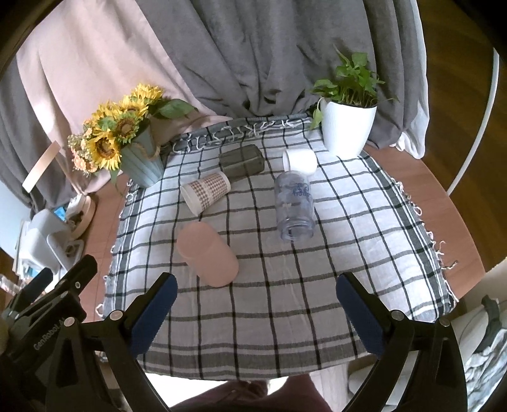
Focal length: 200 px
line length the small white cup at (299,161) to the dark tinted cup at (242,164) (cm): 12.5
